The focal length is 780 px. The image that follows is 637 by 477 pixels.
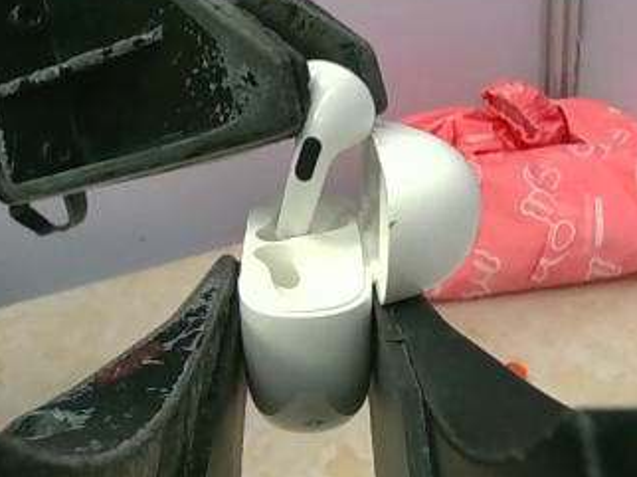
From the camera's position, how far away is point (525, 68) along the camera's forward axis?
3.006 ft

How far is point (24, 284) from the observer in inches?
31.52

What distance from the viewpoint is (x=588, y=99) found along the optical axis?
0.924 m

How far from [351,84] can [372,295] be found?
3.4 centimetres

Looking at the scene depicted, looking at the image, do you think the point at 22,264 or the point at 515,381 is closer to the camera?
the point at 515,381

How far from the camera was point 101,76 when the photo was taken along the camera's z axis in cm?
15.9

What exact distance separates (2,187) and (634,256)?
0.573 metres

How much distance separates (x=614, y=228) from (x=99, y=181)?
55.4cm

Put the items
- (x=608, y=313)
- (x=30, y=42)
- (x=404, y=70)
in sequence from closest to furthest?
(x=30, y=42) < (x=608, y=313) < (x=404, y=70)

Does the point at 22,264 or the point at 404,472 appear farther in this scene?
the point at 22,264

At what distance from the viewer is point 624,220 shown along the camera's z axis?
0.635 meters

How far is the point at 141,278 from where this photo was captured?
0.746 meters

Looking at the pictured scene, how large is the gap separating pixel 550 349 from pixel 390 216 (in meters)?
0.515

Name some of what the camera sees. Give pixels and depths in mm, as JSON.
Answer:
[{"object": "white charging case", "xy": [311, 361], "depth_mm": 113}]

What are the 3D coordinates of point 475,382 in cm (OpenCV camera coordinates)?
(1.8, 1.6, 8.9)

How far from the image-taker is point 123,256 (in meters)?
0.828

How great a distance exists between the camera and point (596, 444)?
3.7 centimetres

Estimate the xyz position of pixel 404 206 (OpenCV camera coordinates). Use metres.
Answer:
(0.013, -0.005, 0.114)
